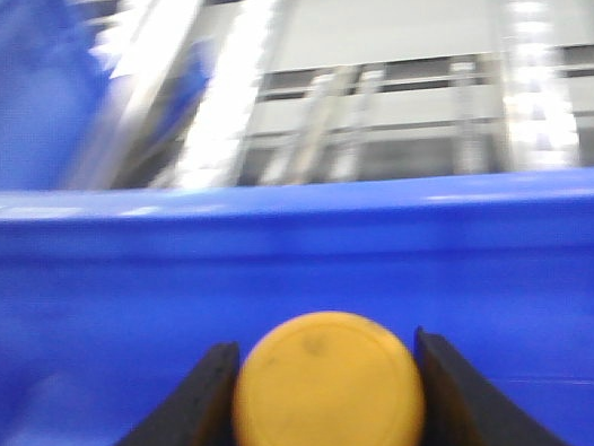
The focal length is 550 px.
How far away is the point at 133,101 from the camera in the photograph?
1.870 feet

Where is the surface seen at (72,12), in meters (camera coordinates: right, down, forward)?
(-0.209, -0.196, 0.534)

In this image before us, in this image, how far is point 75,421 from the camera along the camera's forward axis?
14.25 inches

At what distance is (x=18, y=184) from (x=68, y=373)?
17.2 cm

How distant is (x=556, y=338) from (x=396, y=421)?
8.30 inches

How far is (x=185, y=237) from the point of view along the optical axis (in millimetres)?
251

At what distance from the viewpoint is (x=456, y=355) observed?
0.102 metres

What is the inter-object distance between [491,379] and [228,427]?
0.851ft

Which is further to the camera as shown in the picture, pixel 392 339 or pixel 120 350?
pixel 120 350

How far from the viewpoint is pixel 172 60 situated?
622 millimetres

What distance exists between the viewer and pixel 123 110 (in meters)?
0.565

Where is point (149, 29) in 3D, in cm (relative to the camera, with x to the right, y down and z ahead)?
(-17.4, -22.8, 67.2)

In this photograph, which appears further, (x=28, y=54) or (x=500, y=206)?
(x=28, y=54)

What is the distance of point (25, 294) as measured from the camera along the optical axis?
1.008 feet

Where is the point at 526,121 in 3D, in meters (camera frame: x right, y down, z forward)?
(0.194, -0.086, 0.466)

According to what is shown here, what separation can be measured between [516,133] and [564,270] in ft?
0.822

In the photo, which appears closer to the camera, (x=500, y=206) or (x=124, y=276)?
(x=500, y=206)

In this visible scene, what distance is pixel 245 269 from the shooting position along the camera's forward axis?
264 mm

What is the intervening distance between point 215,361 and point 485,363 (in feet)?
0.791

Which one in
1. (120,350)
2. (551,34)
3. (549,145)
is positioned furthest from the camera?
(551,34)

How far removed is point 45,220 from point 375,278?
15.2 centimetres

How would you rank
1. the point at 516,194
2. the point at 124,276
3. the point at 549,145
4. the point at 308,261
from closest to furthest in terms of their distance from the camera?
the point at 516,194
the point at 308,261
the point at 124,276
the point at 549,145

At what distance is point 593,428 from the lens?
29.6 cm
